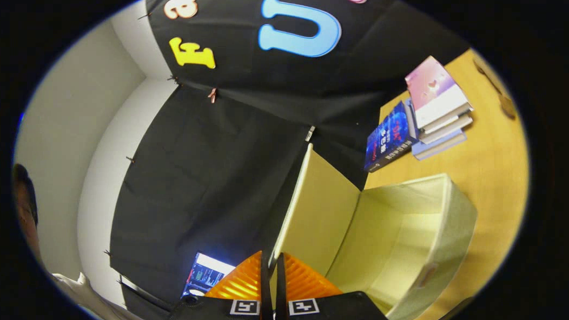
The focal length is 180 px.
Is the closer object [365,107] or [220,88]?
[365,107]

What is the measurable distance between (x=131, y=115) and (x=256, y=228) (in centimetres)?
170.9

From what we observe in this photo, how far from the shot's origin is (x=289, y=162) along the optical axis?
102.7 cm

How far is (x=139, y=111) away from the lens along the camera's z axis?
1234 mm

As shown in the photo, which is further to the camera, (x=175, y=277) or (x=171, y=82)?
(x=171, y=82)

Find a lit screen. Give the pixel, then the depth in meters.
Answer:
(205, 274), 0.697 meters

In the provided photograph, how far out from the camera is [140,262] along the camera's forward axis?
0.818 metres

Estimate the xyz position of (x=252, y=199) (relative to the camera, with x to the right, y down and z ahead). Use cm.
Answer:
(-18.4, 26.0, 98.1)

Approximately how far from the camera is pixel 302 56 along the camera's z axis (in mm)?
618

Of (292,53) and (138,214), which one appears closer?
(292,53)

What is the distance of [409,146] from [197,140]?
1.131 metres

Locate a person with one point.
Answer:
[26, 204]

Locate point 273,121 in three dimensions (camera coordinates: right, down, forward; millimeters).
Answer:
(-66, -275, 1084)

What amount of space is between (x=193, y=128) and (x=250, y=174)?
21.30 inches

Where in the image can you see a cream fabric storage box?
(456, 215)

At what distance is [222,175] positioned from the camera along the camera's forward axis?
100.2 centimetres

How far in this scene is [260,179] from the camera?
39.72 inches

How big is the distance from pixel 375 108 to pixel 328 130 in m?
0.332

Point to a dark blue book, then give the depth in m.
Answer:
[391, 137], 0.468 m

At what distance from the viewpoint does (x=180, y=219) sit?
36.99 inches

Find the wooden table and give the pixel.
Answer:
(496, 161)

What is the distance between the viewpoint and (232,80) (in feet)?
3.011
